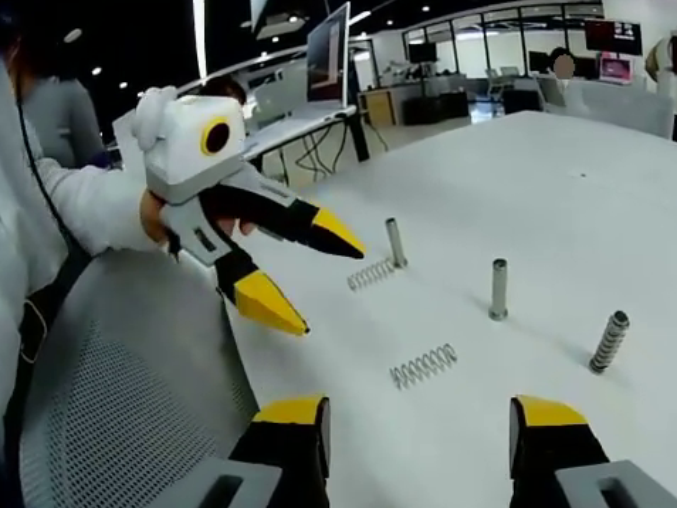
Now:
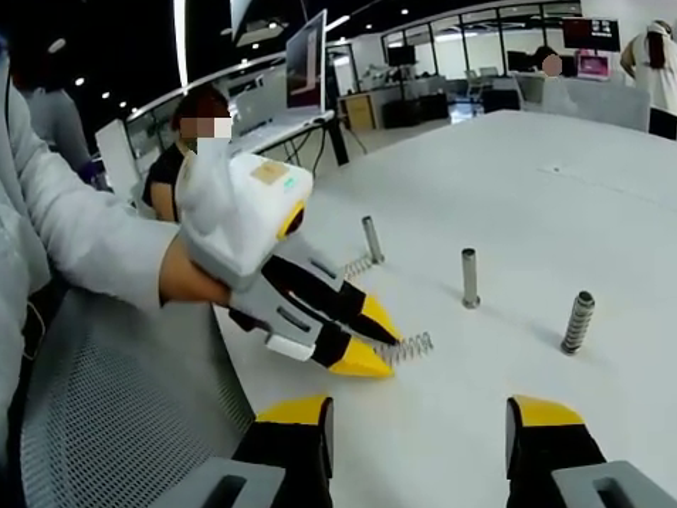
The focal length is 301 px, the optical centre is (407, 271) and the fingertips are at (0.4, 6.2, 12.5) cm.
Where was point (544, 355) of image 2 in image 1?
[572, 372]
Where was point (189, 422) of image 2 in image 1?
[195, 426]
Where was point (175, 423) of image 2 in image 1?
[180, 428]
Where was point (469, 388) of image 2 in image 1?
[489, 401]
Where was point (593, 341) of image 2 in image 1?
[622, 360]
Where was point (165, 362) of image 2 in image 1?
[173, 363]
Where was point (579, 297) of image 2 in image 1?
[614, 316]
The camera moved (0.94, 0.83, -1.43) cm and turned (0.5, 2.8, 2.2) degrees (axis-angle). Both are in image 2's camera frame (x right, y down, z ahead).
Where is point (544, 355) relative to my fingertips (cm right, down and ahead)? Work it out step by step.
Same point in image 1: (572, 372)
Lens distortion: too large to triangulate
Estimated depth: about 21.3 cm
Right of the camera: about 10.7 cm
Down from the camera: about 6.6 cm
From the fingertips = (right, down, depth) - fingertips = (10.7, 6.6, 21.3) - (0.4, 6.2, 12.5) = (10.3, 0.4, 8.8) cm
Is that point where the fingertips would close? no
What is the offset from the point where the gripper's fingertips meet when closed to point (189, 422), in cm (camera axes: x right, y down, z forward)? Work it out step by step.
Same point in image 1: (195, 426)
Lens distortion: too large to triangulate
Estimated depth: about 17.7 cm
Right of the camera: about -18.1 cm
Down from the camera: about 12.6 cm
From the fingertips = (right, down, depth) - fingertips = (-18.1, 12.6, 17.7) - (0.4, 6.2, 12.5) = (-18.5, 6.4, 5.2) cm
Is that point where the fingertips would close? no
